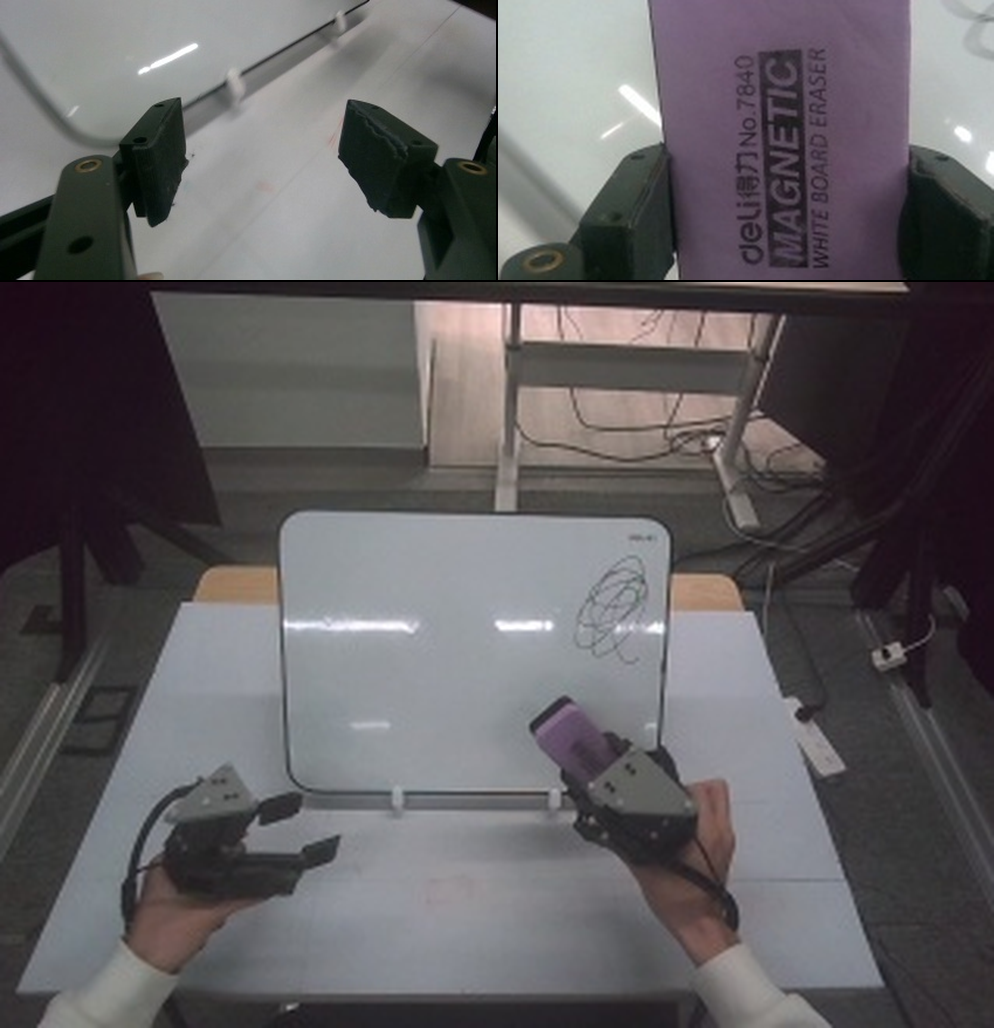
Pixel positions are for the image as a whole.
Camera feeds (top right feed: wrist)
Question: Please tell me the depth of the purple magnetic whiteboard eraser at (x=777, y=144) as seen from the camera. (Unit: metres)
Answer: 0.089 metres

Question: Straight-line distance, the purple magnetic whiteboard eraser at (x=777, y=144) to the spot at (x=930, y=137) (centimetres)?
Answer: 10.8 centimetres

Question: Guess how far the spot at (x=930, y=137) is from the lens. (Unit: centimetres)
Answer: 17.5 centimetres

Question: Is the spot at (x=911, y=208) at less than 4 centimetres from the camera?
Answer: No

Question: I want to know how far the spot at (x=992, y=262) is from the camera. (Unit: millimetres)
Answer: 66 millimetres

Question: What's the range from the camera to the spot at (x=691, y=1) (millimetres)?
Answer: 84 millimetres

